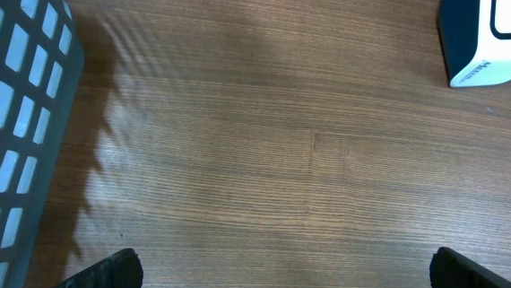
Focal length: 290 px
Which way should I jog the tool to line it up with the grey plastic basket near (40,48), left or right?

Left

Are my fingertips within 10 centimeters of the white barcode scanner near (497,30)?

No

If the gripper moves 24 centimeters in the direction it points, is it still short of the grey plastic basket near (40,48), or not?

No

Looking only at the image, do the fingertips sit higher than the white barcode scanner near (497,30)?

No

